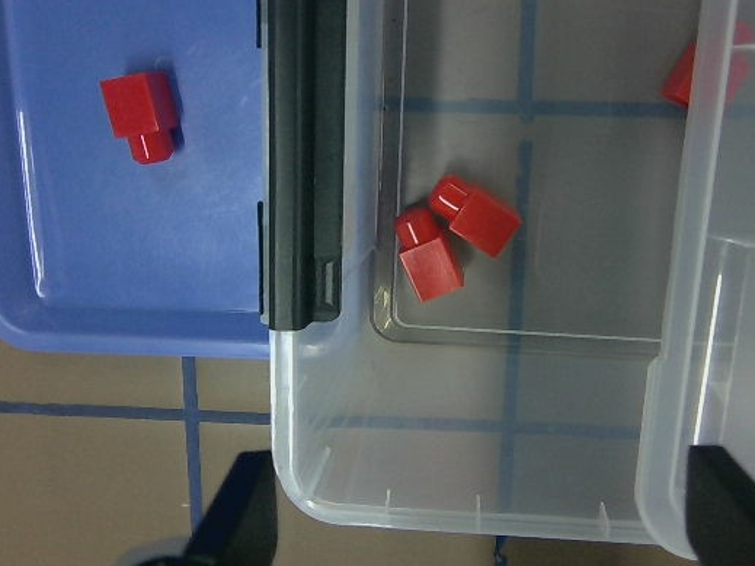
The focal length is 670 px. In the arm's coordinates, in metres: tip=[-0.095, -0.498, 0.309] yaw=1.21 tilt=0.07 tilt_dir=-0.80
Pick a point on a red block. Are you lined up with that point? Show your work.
Red block: pixel (476, 216)
Where the gripper would land: (459, 234)
Gap right in the image ≈ 0.011 m
Gap up in the image ≈ 0.011 m
Image right, in the arm's axes = (cos(yaw), sin(yaw)) = (cos(1.21), sin(1.21)) = (0.353, 0.936)
Image up, in the arm's axes = (-sin(yaw), cos(yaw)) = (-0.936, 0.353)
Move = gap right * image right + gap up * image up = 0.011 * (0.353, 0.936) + 0.011 * (-0.936, 0.353) = (-0.006, 0.014) m
New position = tip + move = (-0.095, -0.498) + (-0.006, 0.014) = (-0.101, -0.484) m
Distance to move = sqrt((-0.006)^2 + 0.014^2) = 0.015 m
Lined up (within 0.02 m)? 0.015 < 0.02, so yes
